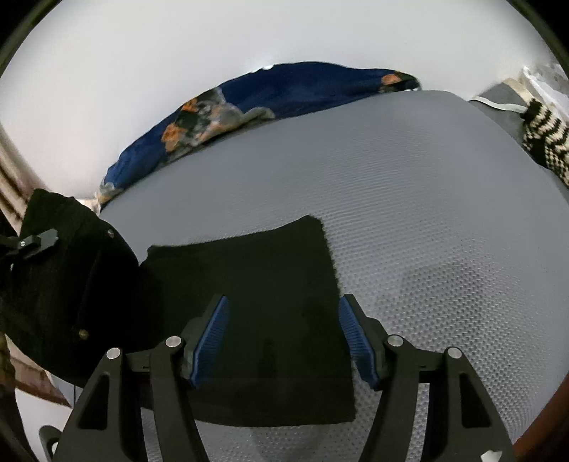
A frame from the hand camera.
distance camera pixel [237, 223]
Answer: Close to 29.2 centimeters.
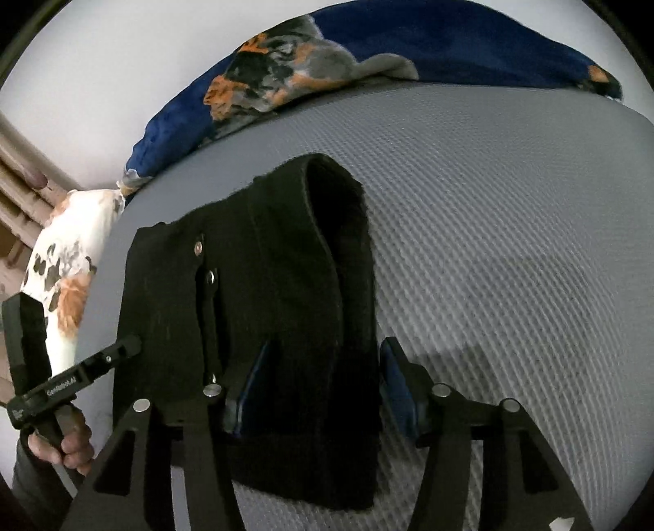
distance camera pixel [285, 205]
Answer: Close to 10.4 centimeters.
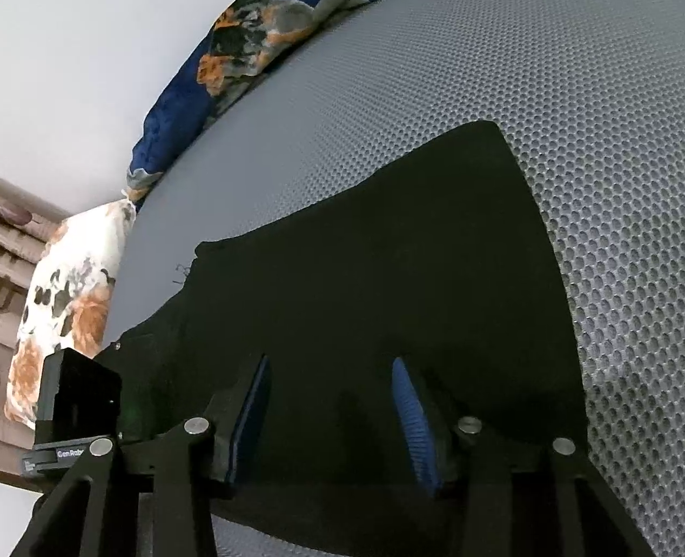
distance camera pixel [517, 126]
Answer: Close to 15.2 centimeters.
